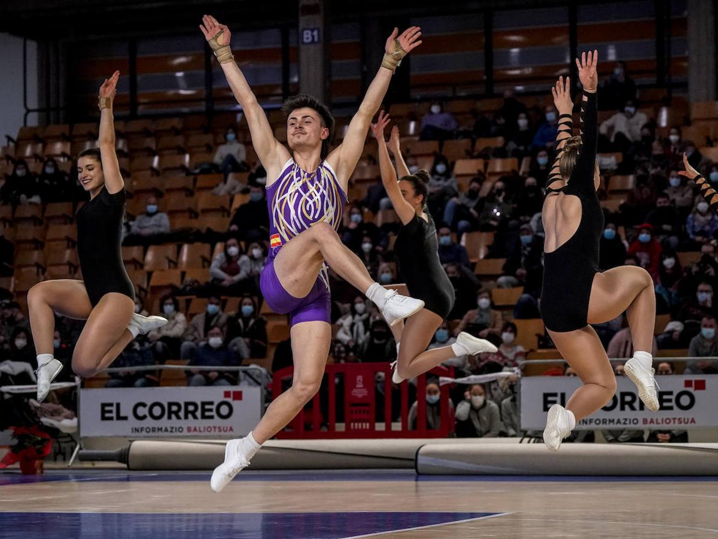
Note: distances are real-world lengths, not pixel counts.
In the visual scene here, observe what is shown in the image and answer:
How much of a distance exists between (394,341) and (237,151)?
25.0ft

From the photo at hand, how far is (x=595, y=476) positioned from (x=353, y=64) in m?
14.6

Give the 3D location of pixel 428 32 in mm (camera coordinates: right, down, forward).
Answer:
(1385, -4700, 23634)

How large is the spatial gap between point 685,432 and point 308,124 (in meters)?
7.41

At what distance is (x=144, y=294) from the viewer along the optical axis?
17816 mm

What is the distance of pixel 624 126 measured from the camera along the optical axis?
61.1ft

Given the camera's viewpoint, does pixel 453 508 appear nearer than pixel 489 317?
Yes

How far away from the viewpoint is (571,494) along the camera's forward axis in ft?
28.1

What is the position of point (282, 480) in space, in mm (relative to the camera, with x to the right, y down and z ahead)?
(-692, 1898, 10734)

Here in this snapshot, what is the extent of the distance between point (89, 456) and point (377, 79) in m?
7.42

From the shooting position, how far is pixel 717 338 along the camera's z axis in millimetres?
12887

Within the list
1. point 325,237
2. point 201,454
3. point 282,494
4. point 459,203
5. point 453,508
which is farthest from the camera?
point 459,203

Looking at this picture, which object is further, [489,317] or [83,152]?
[489,317]

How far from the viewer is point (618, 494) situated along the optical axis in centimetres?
854

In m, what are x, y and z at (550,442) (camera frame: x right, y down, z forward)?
(1.09, 0.98, 6.75)

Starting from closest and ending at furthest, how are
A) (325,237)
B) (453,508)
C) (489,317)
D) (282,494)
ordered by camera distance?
1. (325,237)
2. (453,508)
3. (282,494)
4. (489,317)

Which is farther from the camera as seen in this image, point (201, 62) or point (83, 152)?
point (201, 62)

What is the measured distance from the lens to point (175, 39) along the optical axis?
25.5 meters

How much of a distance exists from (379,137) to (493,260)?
8.58m

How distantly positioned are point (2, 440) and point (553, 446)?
33.8ft

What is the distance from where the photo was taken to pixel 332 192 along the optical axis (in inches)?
267

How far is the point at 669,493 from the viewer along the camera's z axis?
8.53 m

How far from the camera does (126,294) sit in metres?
7.86
